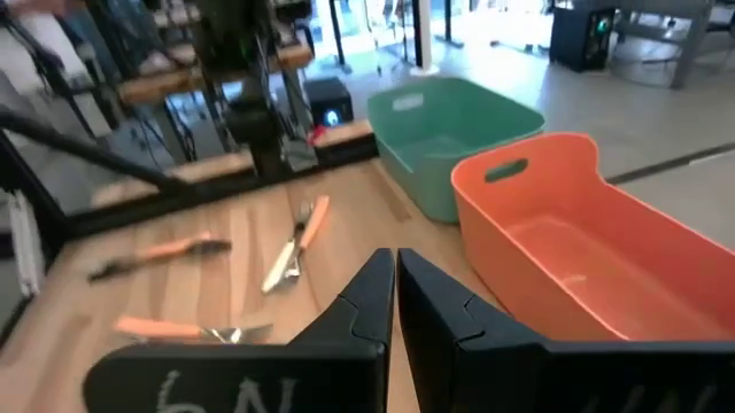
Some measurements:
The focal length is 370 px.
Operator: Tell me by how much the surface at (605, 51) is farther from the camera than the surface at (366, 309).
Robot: Roughly 311.1cm.
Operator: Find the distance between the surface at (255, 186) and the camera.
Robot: Roughly 68.0cm.
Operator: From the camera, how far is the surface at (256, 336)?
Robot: Roughly 41.0cm.
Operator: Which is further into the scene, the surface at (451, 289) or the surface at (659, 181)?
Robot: The surface at (659, 181).
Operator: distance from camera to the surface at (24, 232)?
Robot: Roughly 56.2cm.
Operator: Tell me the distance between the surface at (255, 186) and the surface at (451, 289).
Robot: Roughly 64.2cm.
